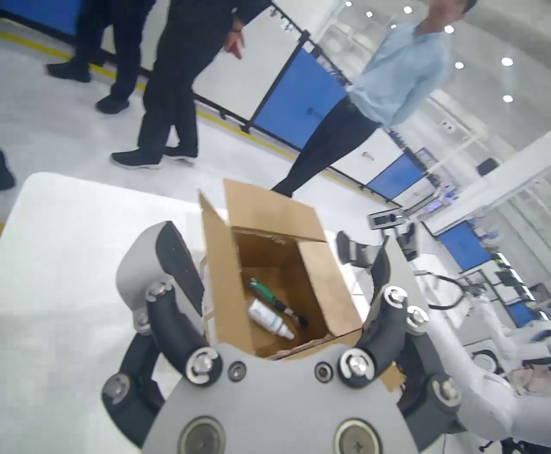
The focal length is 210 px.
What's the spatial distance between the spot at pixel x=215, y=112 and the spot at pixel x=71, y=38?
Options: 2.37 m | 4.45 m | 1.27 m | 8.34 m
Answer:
1.27 m
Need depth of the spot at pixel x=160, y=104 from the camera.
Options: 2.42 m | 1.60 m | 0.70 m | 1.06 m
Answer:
1.06 m
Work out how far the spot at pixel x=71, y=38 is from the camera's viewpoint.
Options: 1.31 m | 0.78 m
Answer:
1.31 m
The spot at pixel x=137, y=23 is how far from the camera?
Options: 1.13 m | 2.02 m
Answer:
1.13 m
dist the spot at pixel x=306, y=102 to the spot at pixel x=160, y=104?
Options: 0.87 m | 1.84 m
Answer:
1.84 m
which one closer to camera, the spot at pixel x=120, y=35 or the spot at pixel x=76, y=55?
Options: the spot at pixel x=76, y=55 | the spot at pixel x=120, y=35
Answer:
the spot at pixel x=120, y=35
